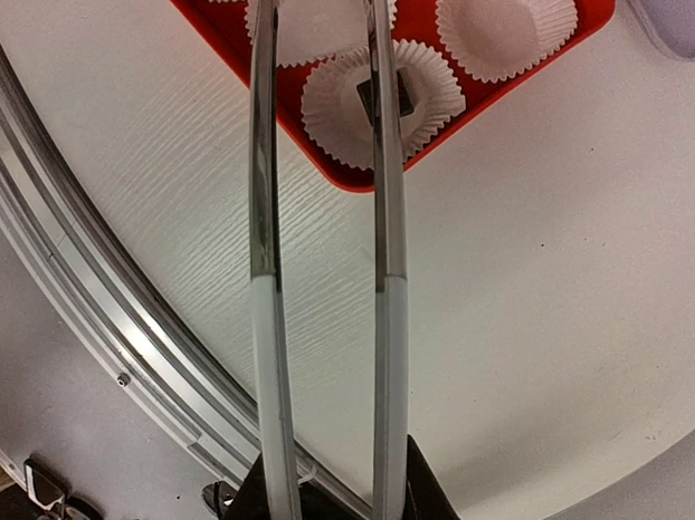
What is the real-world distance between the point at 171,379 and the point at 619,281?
1.179 ft

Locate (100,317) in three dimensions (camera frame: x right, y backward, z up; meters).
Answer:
(-0.202, -0.267, -0.047)

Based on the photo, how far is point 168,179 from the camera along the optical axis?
237 millimetres

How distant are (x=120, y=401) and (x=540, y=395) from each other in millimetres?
371

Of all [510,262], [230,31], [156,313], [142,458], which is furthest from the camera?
[142,458]

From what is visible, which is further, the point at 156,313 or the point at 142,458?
the point at 142,458

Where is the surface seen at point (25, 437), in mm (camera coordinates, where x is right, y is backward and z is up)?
(-441, -356, -246)

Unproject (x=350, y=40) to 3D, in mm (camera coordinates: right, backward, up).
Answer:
(2, -192, 124)

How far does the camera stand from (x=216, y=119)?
222 mm

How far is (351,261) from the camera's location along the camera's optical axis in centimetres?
24.8

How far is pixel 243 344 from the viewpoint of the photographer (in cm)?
27.7

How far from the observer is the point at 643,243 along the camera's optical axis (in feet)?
0.740

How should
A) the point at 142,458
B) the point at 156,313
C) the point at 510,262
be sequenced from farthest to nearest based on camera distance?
the point at 142,458 → the point at 156,313 → the point at 510,262

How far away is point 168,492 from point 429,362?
0.328 meters

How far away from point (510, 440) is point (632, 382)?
0.411 ft

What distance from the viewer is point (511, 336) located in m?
0.258

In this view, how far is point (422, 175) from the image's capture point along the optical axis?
225mm

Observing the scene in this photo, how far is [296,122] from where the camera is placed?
200 millimetres

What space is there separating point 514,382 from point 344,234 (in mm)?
176

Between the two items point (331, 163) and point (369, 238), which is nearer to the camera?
point (331, 163)

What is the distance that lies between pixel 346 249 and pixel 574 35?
18.7 centimetres

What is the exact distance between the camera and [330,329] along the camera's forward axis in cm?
26.6
